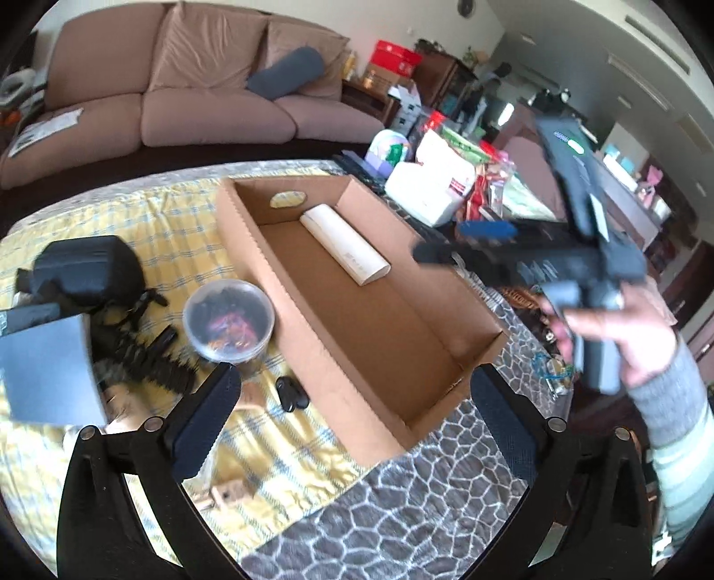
Query: Looking at this photo, is the spot at pixel <359, 433> or the yellow checked cloth located at <178, 223> farther from where the picture was taken?
Result: The yellow checked cloth located at <178, 223>
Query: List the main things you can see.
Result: A cardboard box with a white object in it, a round clear tub, a yellow checked cloth, a table, a brown sofa with cushions, and a hand holding a dark gripper device.
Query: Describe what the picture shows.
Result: In a cluttered living room, an open cardboard box holding a white object sits on a covered table while a person's hand holds up a dark handheld device at the right.
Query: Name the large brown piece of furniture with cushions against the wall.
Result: A sofa
